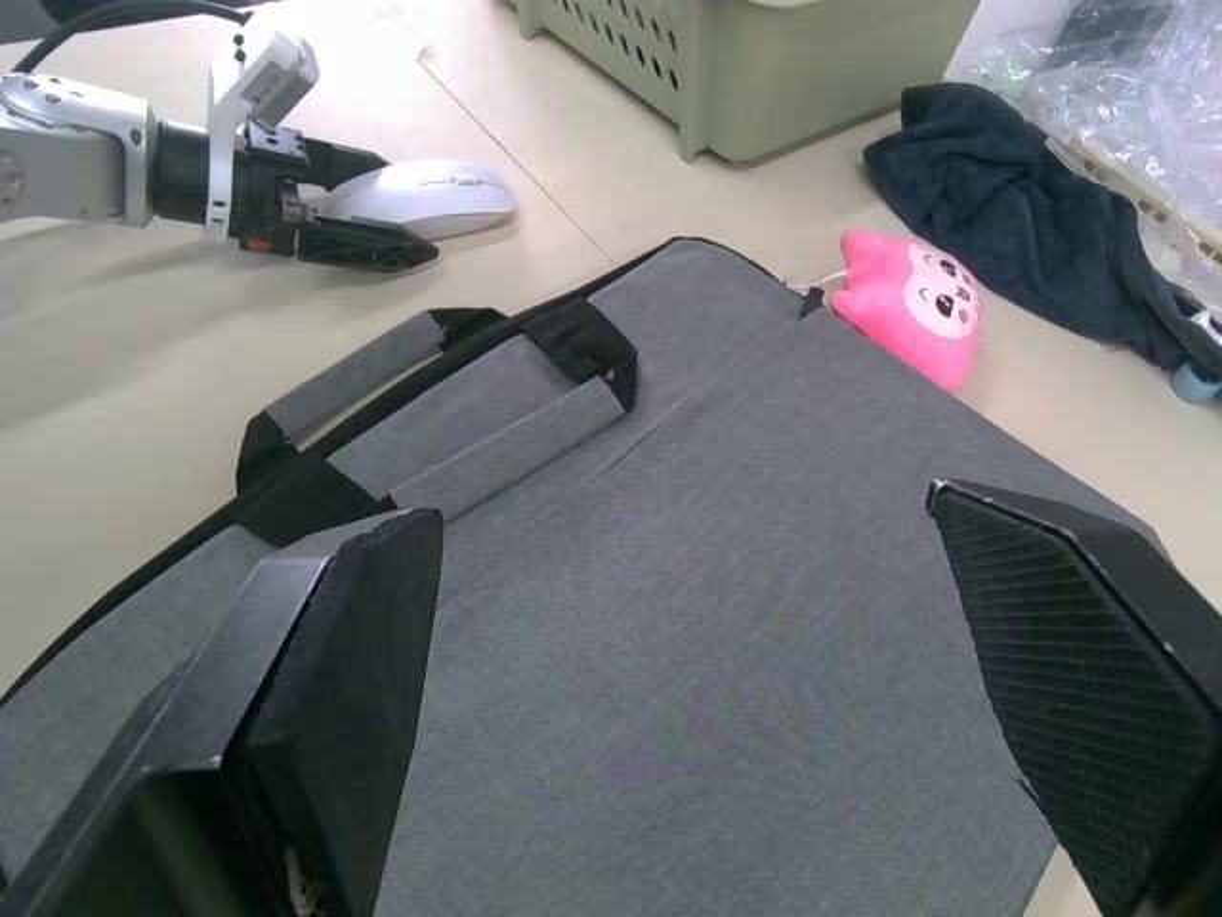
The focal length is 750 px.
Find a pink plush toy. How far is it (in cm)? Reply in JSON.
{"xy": [909, 297], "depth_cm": 38.3}
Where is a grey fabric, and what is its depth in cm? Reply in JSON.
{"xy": [319, 400], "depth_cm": 36.2}
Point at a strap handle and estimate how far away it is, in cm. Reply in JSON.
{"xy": [273, 438], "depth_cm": 34.3}
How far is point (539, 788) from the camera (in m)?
0.230
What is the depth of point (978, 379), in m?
0.426
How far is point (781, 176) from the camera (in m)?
0.532
